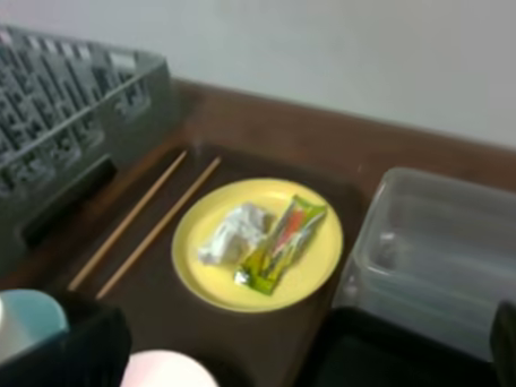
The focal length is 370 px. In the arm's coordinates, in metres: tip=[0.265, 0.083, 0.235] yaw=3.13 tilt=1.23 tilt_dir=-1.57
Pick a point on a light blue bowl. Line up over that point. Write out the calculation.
Light blue bowl: at (36, 310)
Going straight down, the gripper lands: below the picture
Gap right in the picture ~ -0.239 m
Gap up in the picture ~ 0.116 m
Picture right, in the arm's axes = (cos(yaw), sin(yaw)) = (cos(3.13), sin(3.13)) = (-1.000, 0.012)
Picture up, in the arm's axes = (-sin(yaw), cos(yaw)) = (-0.012, -1.000)
Move = gap right * picture right + gap up * picture up = -0.239 * (-1.000, 0.012) + 0.116 * (-0.012, -1.000) = (0.238, -0.119) m
Target = tip + move = (0.265, 0.083) + (0.238, -0.119) = (0.503, -0.036) m
Distance to move = sqrt(0.238**2 + (-0.119)**2) = 0.266 m
Lined up already (within 0.02 m)? 0.266 >= 0.02, so no
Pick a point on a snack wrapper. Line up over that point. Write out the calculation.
Snack wrapper: at (277, 252)
Going straight down, the gripper lands: below the picture
Gap right in the picture ~ -0.035 m
Gap up in the picture ~ 0.202 m
Picture right, in the arm's axes = (cos(yaw), sin(yaw)) = (cos(3.13), sin(3.13)) = (-1.000, 0.012)
Picture up, in the arm's axes = (-sin(yaw), cos(yaw)) = (-0.012, -1.000)
Move = gap right * picture right + gap up * picture up = -0.035 * (-1.000, 0.012) + 0.202 * (-0.012, -1.000) = (0.033, -0.202) m
Target = tip + move = (0.265, 0.083) + (0.033, -0.202) = (0.298, -0.119) m
Distance to move = sqrt(0.033**2 + (-0.202)**2) = 0.205 m
Lined up already (within 0.02 m)? 0.205 >= 0.02, so no
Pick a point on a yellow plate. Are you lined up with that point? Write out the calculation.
Yellow plate: at (267, 192)
Going straight down, the gripper lands: below the picture
Gap right in the picture ~ -0.054 m
Gap up in the picture ~ 0.301 m
Picture right, in the arm's axes = (cos(yaw), sin(yaw)) = (cos(3.13), sin(3.13)) = (-1.000, 0.012)
Picture up, in the arm's axes = (-sin(yaw), cos(yaw)) = (-0.012, -1.000)
Move = gap right * picture right + gap up * picture up = -0.054 * (-1.000, 0.012) + 0.301 * (-0.012, -1.000) = (0.050, -0.302) m
Target = tip + move = (0.265, 0.083) + (0.050, -0.302) = (0.315, -0.219) m
Distance to move = sqrt(0.050**2 + (-0.302)**2) = 0.306 m
Lined up (within 0.02 m)? 0.306 >= 0.02, so no
